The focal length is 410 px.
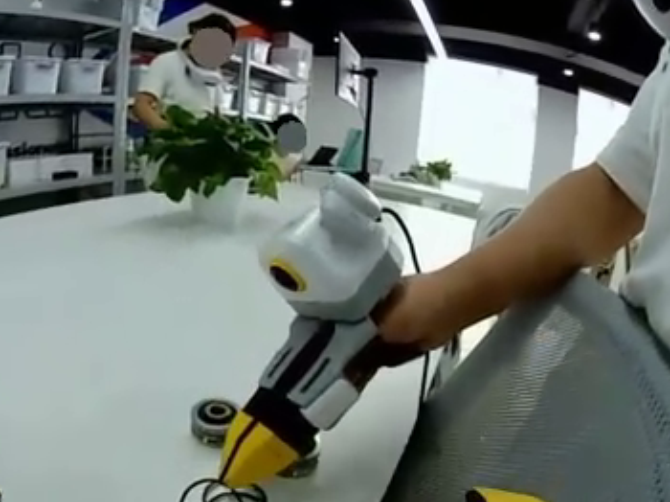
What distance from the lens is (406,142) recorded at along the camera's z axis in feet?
19.241

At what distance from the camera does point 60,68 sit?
1.900 metres

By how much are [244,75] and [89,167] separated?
186.8 cm

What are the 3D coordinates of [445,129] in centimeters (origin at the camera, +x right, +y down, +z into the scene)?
(165.9, -179.3, 564.7)

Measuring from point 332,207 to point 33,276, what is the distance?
57.6cm

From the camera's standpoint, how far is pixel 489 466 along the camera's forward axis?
234 mm

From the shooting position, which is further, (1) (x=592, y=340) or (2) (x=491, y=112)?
(2) (x=491, y=112)

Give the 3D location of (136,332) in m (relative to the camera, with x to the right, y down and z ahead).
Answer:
(-0.231, 0.093, 0.427)

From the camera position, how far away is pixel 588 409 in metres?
0.198

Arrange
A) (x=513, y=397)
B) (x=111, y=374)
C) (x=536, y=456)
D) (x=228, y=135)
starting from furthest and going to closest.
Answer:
1. (x=228, y=135)
2. (x=111, y=374)
3. (x=513, y=397)
4. (x=536, y=456)

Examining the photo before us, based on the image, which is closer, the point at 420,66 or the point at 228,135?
the point at 228,135

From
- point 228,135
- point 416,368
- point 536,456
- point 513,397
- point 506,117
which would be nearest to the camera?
point 536,456

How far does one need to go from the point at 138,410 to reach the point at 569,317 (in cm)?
36.4

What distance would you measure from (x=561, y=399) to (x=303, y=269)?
0.191m

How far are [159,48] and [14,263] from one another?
2978 millimetres

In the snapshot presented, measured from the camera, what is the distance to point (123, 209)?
111.7 centimetres

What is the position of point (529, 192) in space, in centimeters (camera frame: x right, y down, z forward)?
(282.9, -90.7, 535.8)

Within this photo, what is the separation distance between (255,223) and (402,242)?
401 mm

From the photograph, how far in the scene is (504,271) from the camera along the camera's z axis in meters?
0.299

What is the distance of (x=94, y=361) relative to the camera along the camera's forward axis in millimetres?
353

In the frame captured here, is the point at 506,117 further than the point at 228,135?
Yes

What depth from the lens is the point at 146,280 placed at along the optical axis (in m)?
0.584

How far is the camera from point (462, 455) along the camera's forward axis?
0.902ft
